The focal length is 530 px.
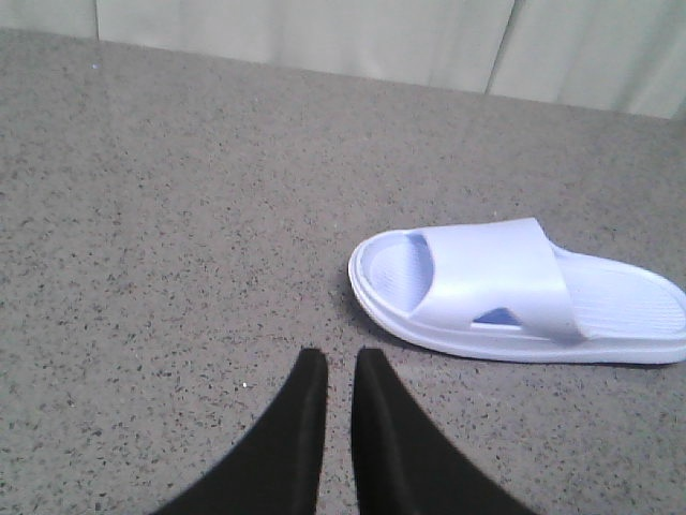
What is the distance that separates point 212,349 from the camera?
0.30m

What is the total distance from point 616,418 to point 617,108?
0.49 metres

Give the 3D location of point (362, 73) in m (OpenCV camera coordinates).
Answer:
(0.022, -0.188, 0.614)

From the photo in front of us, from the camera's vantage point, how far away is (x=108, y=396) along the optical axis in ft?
0.88

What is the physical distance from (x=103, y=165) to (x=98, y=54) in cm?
19.2

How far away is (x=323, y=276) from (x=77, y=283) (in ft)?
0.49

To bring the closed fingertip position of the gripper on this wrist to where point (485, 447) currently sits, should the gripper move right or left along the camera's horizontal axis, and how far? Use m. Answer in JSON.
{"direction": "right", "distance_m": 0.076}

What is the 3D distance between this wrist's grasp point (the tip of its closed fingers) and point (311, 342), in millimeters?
202

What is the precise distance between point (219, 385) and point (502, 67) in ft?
1.65

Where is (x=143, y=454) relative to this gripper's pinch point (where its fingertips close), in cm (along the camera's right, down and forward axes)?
(-9.4, 6.9, 13.3)

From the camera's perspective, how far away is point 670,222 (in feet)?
1.63

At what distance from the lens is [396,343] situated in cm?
32.6

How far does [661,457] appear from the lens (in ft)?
1.00

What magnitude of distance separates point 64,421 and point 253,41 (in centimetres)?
44.0

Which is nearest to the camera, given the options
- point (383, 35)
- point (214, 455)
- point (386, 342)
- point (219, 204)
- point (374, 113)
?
point (214, 455)

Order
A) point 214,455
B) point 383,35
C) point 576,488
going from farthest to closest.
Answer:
1. point 383,35
2. point 576,488
3. point 214,455

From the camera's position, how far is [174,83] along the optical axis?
516 millimetres

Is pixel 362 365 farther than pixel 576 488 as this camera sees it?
No

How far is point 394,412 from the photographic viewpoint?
0.09 m

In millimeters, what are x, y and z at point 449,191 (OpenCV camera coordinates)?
(93, -39, 465)

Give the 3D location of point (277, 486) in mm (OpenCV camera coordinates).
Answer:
(-8, 31, 65)

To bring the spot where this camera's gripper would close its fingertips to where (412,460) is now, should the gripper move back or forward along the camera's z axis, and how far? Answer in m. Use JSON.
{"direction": "back", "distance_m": 0.043}

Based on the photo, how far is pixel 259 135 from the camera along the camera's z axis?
47.4 cm

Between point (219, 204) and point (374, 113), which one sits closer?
point (219, 204)

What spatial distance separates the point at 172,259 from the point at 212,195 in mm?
73

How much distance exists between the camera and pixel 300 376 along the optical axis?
3.81 inches

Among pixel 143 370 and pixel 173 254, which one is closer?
pixel 143 370
